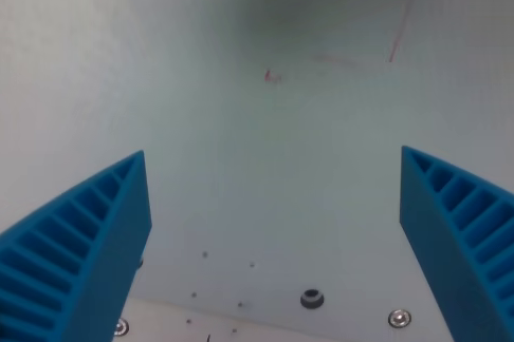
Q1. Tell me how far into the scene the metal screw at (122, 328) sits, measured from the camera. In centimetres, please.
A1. 49.7 centimeters

